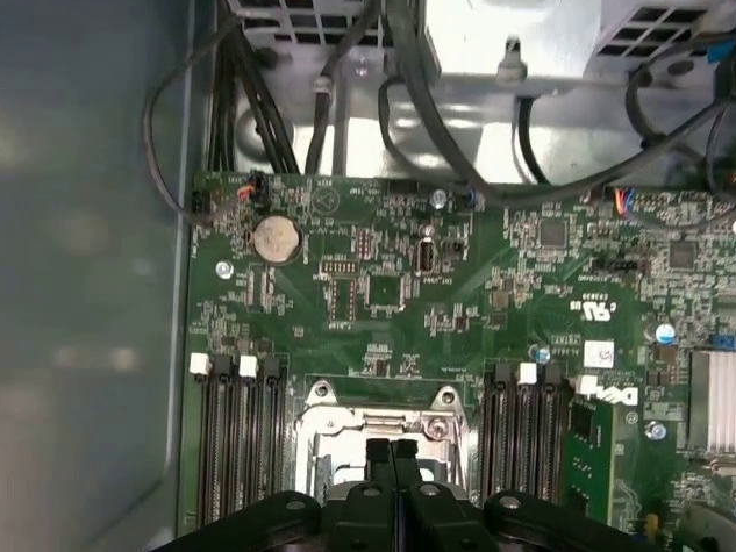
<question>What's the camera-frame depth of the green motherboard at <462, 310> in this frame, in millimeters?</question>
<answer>About 205 millimeters</answer>
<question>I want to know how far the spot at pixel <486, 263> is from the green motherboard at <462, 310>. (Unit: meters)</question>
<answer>About 0.024 meters</answer>
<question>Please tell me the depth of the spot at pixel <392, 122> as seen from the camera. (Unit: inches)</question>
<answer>About 8.7 inches</answer>
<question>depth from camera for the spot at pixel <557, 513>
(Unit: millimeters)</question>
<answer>About 102 millimeters</answer>
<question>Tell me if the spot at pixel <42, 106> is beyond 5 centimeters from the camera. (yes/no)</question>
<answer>Yes</answer>
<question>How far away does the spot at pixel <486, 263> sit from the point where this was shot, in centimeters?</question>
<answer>About 20.6 centimeters</answer>
